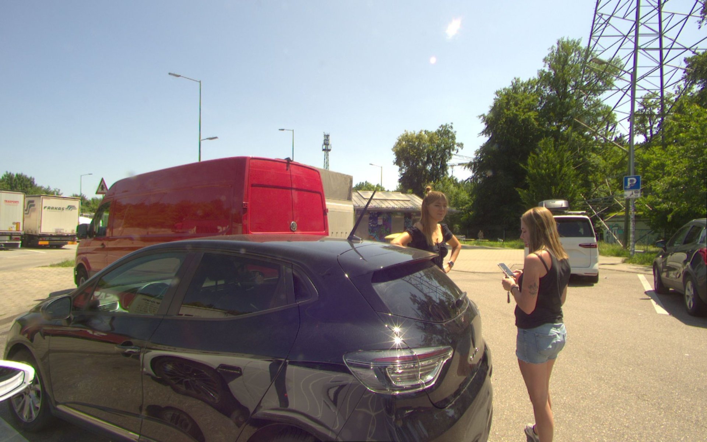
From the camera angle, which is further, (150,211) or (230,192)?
(150,211)

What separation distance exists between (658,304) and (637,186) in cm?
1080

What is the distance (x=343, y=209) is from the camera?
9.20 meters

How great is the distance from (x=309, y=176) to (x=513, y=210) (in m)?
48.7

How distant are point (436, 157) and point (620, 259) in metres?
47.4

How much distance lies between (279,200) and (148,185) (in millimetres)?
2902

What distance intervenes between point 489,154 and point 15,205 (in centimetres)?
5091

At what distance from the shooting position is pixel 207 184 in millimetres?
5397

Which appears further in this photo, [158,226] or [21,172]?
[21,172]

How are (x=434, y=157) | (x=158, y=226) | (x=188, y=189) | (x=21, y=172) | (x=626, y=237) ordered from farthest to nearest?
(x=21, y=172) → (x=434, y=157) → (x=626, y=237) → (x=158, y=226) → (x=188, y=189)

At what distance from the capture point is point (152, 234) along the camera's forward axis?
6195 mm

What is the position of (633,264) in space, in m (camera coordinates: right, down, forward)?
(11.72, 1.48, 15.15)

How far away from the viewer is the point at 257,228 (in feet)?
16.5

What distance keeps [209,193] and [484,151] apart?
167 ft

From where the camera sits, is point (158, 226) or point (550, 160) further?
point (550, 160)

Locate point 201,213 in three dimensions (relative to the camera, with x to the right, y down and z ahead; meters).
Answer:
(-2.27, -0.21, 5.41)

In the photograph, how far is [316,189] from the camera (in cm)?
602

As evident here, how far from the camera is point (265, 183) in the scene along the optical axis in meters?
5.14

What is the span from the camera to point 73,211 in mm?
28753

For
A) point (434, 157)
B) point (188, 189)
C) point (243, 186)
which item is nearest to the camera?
point (243, 186)

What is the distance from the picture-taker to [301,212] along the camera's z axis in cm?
568

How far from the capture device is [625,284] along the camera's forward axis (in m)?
9.98

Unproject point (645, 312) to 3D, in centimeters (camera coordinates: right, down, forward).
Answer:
(531, 148, 659)
